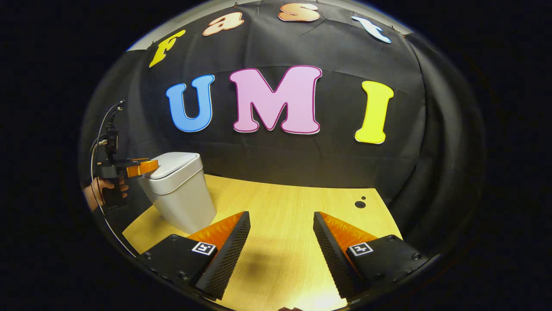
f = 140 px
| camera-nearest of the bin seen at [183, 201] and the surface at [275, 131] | The bin seen at [183, 201] |
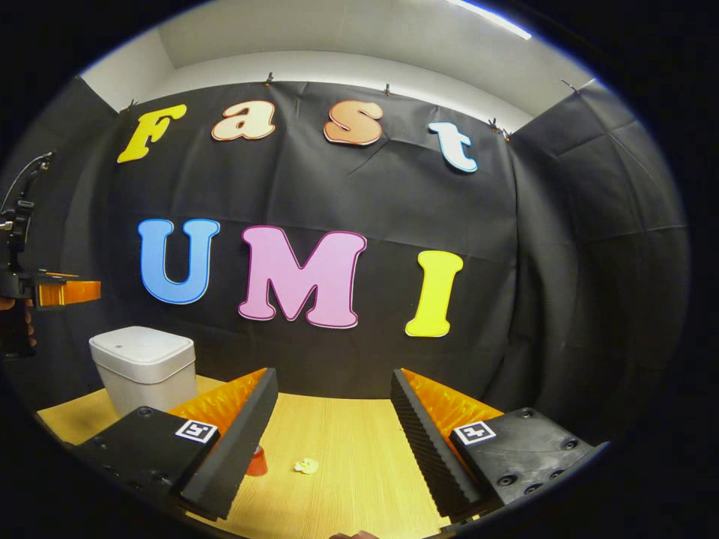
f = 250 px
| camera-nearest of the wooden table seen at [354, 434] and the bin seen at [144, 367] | The bin |
